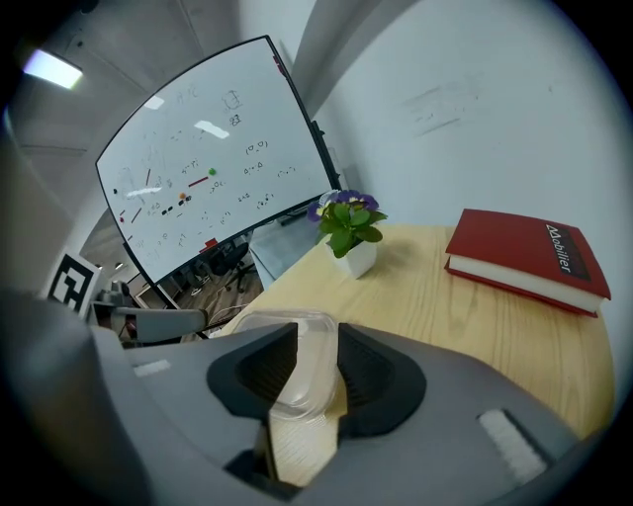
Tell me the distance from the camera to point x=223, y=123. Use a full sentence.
The image puts point x=223, y=123 at a depth of 43.1 cm.

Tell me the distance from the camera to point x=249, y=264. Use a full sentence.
The image puts point x=249, y=264 at a depth of 217.4 cm.

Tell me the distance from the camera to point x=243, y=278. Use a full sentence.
The image puts point x=243, y=278 at a depth of 212.7 cm.

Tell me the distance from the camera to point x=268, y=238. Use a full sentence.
The image puts point x=268, y=238 at a depth of 68.7 cm.

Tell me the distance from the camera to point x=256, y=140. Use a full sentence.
The image puts point x=256, y=140 at a depth of 49.6 cm.

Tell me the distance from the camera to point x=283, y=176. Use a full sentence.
The image puts point x=283, y=176 at a depth of 57.5 cm.

